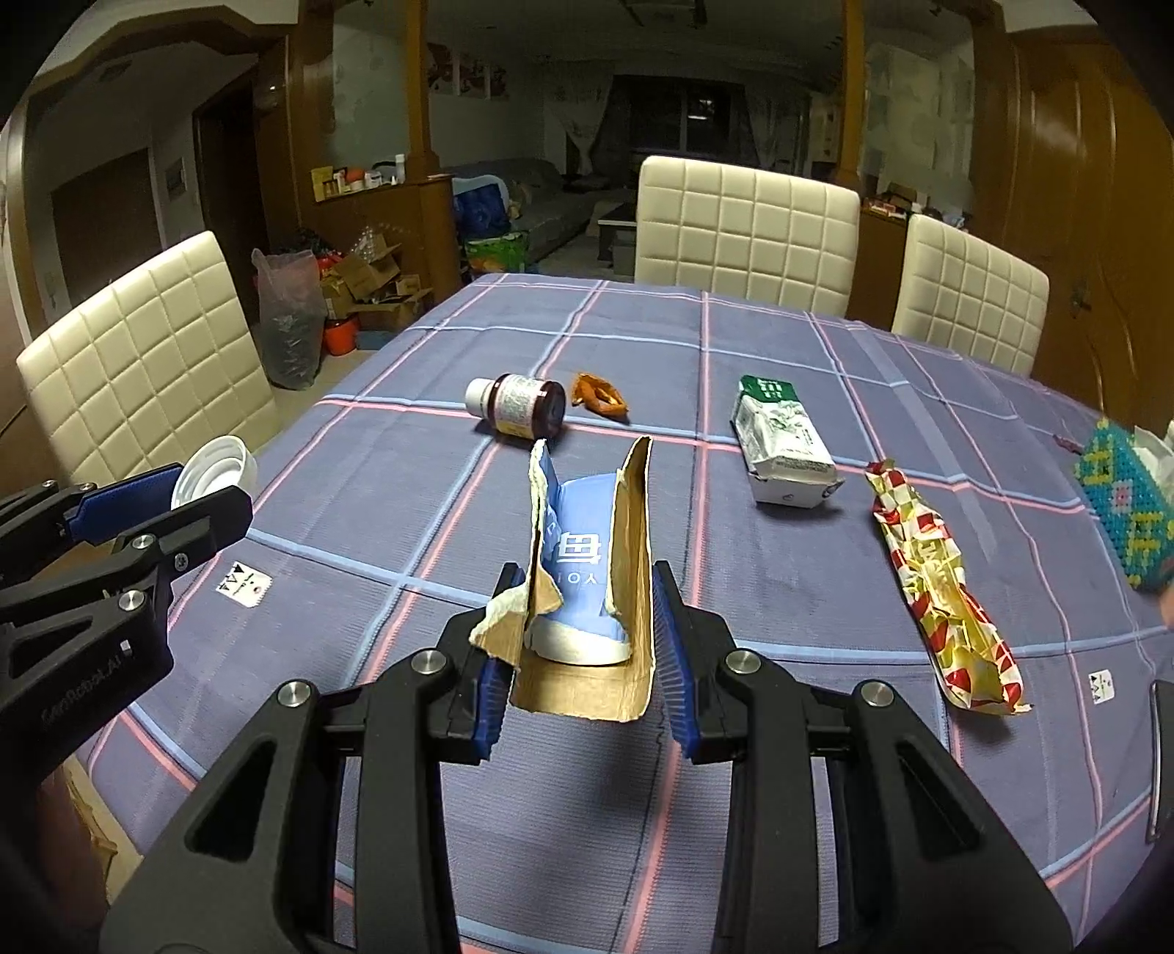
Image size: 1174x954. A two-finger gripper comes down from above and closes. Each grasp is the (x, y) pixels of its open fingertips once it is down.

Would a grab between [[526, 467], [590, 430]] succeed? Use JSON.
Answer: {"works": false, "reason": "misses"}

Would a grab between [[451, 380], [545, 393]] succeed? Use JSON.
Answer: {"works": false, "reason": "misses"}

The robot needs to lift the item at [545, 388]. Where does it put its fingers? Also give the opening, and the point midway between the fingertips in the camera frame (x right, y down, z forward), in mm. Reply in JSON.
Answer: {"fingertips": [[462, 407], [569, 425]], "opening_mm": 89, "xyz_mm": [-55, -42, 336]}

